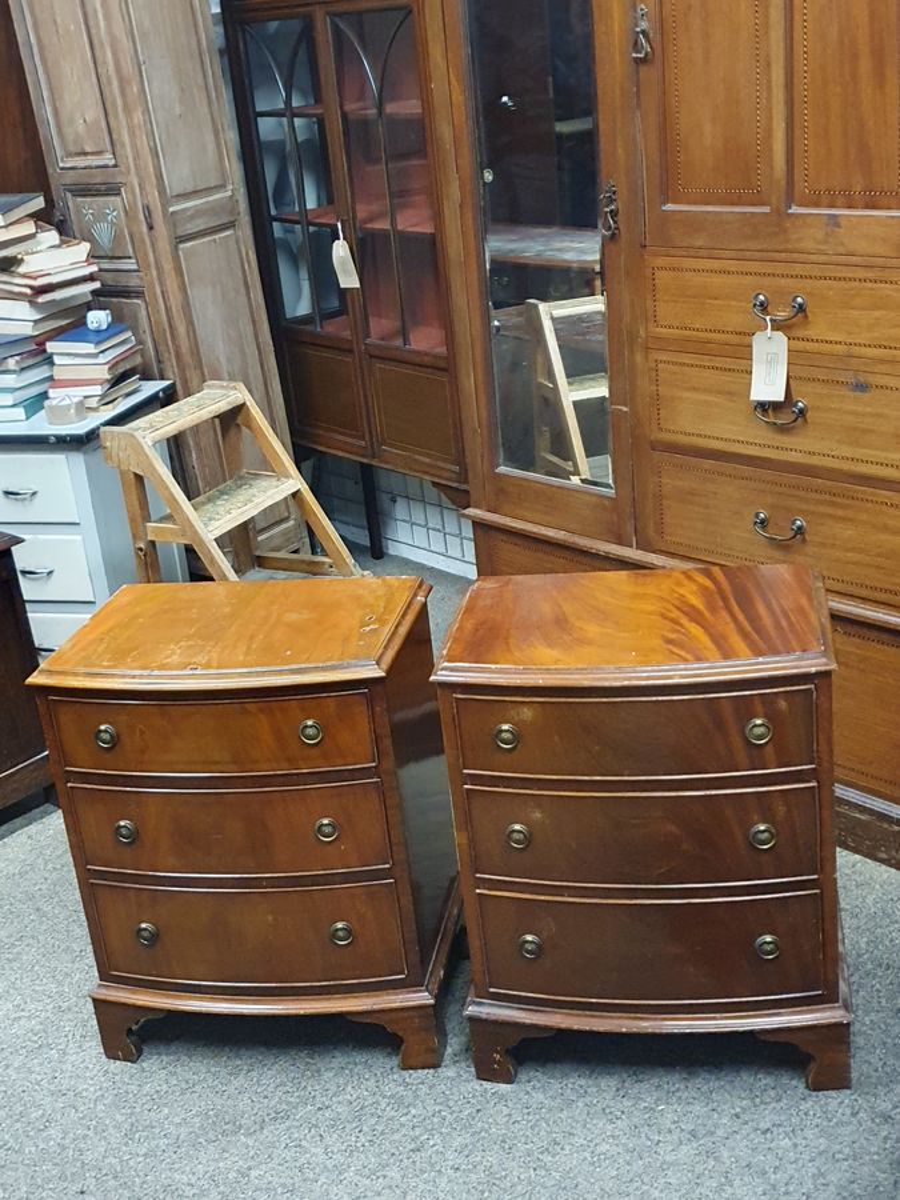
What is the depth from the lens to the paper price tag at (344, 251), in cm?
363.9
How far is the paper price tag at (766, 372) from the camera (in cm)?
234.8
